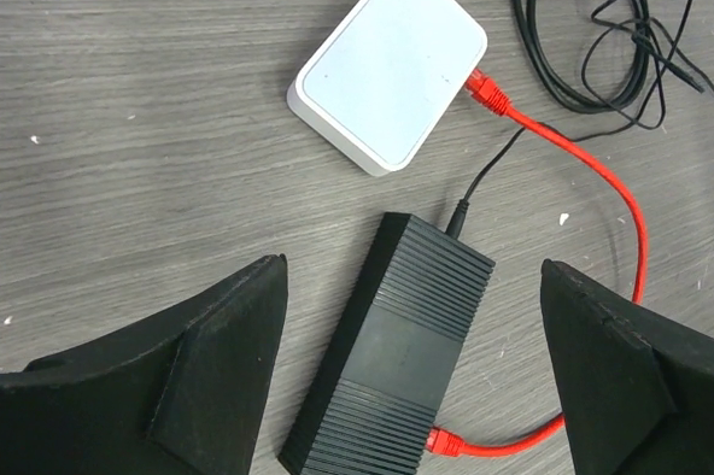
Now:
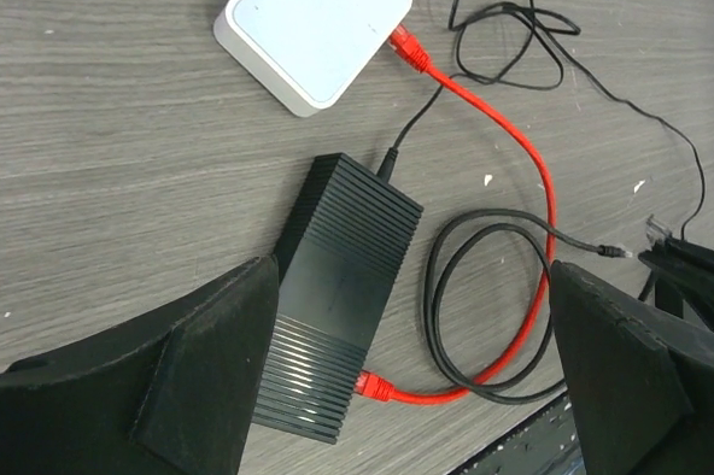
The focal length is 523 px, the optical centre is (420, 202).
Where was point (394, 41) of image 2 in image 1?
[470, 86]
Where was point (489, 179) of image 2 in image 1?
[564, 218]
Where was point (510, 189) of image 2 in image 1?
[588, 227]
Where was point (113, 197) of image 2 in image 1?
[193, 270]
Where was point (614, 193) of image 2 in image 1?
[703, 220]
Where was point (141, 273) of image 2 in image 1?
hidden
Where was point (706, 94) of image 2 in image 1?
out of view
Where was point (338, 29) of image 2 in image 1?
[407, 87]
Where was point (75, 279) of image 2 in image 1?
hidden
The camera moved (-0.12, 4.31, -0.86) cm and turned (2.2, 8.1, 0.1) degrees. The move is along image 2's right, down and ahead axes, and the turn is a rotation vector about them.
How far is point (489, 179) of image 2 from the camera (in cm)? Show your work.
Same point in image 1: (564, 218)
Lens distortion: small
Without the rotation = (564, 218) rotated by (-2.2, -8.1, -0.1) degrees = (487, 237)
Parallax in y = 237 - 179 = 58 px
Pixels from centre = 237 - 202 = 35 px
Depth = (focal length * move down - pixels from centre * move ahead) / parallax = (523 * 4.31 - 35 * (-0.86)) / 58 = (2254.13 - (-30.1)) / 58 = 2284.23 / 58 = 39.4 cm
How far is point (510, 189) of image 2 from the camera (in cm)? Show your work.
Same point in image 1: (588, 227)
Lens distortion: small
Without the rotation = (588, 227) rotated by (-2.2, -8.1, -0.1) degrees = (510, 246)
Parallax in y = 246 - 189 = 57 px
Pixels from centre = 246 - 202 = 44 px
Depth = (focal length * move down - pixels from centre * move ahead) / parallax = (523 * 4.31 - 44 * (-0.86)) / 57 = (2254.13 - (-37.84)) / 57 = 2291.97 / 57 = 40.2 cm
